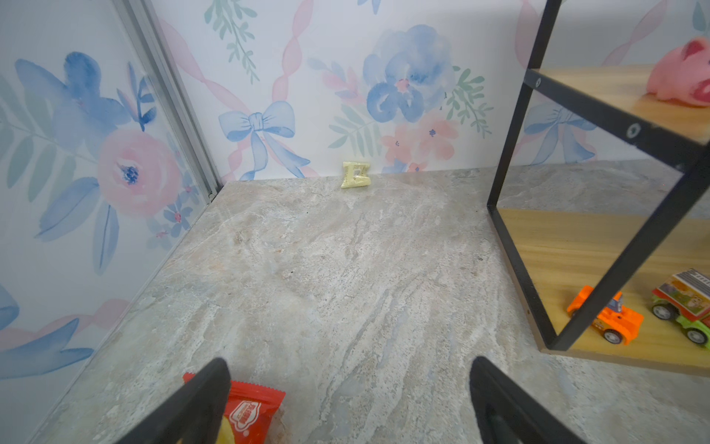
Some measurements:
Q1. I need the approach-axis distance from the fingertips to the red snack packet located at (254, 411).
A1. 1.6 in

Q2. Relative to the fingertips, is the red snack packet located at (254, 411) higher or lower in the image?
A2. Lower

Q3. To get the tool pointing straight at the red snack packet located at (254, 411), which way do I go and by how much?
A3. 2.5 in to the left / 3.8 in down

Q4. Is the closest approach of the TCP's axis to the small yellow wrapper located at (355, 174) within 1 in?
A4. No

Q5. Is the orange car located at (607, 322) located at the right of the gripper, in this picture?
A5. Yes

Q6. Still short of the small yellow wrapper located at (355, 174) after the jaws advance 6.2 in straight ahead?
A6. Yes

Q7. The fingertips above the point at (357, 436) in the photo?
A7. Yes

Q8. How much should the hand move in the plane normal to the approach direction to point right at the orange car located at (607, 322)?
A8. 8.6 in to the right / 2.9 in down

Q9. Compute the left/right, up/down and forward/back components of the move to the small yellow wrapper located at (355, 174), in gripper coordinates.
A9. 0.7 in to the right / 1.4 in down / 15.0 in forward

